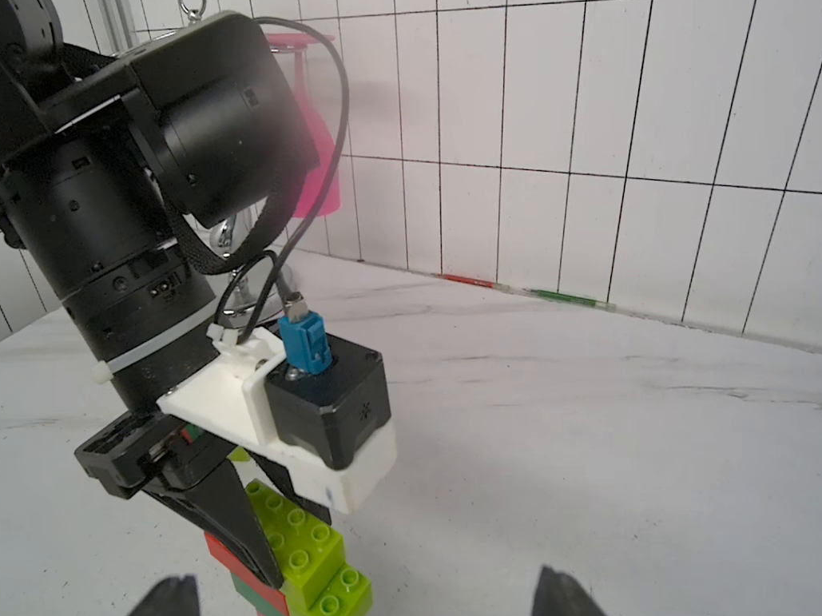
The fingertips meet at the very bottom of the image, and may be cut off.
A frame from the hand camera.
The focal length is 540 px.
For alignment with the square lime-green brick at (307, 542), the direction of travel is left.
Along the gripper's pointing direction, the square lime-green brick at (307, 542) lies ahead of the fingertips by thirteen centimetres.
